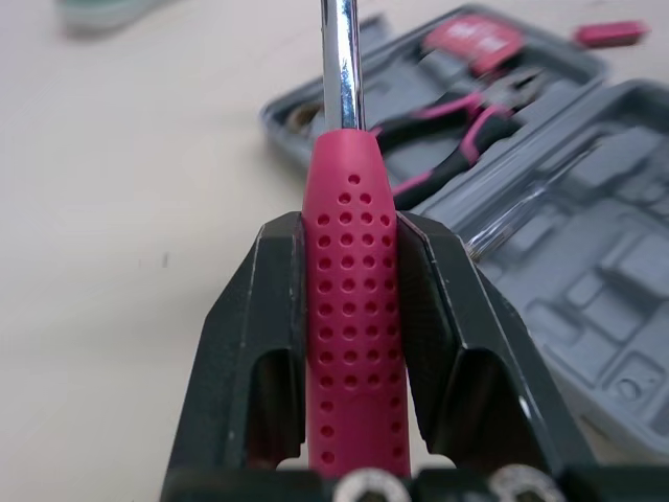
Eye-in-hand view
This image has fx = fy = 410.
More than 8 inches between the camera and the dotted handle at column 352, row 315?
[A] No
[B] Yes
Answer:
A
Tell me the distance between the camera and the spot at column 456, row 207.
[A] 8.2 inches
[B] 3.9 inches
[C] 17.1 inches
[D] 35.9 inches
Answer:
A
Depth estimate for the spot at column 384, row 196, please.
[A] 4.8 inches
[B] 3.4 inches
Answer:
B
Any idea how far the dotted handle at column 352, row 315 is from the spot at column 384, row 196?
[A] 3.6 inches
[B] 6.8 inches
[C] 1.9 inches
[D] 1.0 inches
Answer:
D
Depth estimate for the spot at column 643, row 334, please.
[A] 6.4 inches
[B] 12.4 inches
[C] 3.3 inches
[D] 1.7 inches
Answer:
A
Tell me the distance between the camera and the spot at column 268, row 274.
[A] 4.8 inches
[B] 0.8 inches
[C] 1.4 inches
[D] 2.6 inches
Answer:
D
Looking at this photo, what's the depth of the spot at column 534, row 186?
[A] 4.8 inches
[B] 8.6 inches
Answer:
B
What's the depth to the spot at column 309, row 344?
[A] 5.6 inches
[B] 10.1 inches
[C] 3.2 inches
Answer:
C
